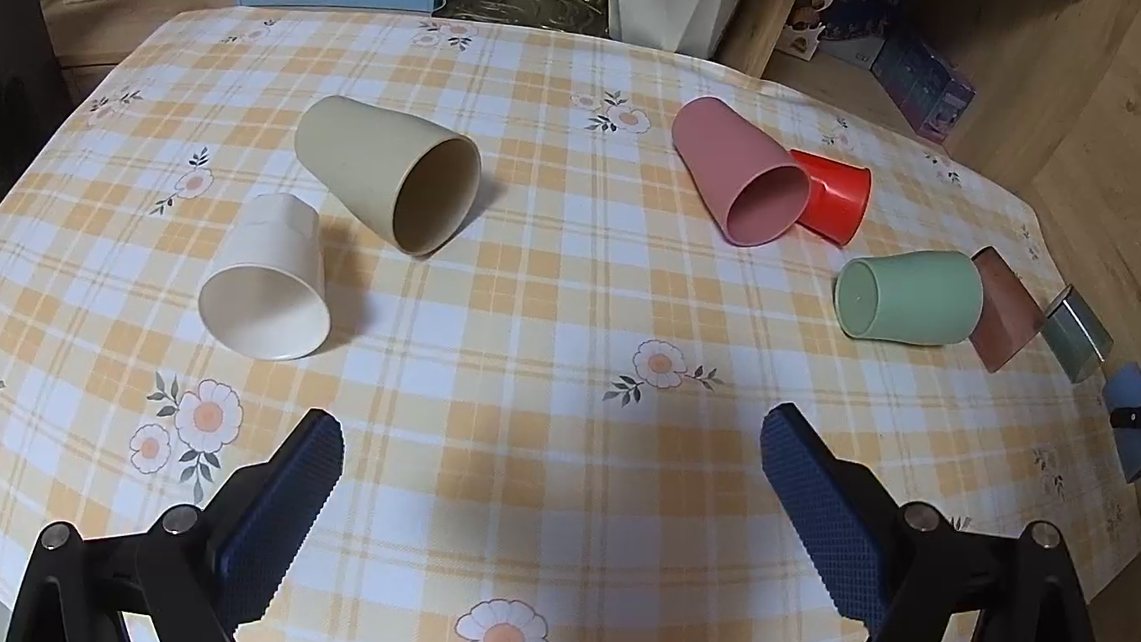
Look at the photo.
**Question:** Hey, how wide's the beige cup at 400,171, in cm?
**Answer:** 6 cm

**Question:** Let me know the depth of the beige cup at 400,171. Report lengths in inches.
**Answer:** 10 in

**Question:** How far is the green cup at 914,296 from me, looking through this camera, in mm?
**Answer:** 277 mm

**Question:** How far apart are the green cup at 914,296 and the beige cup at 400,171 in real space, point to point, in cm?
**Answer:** 32 cm

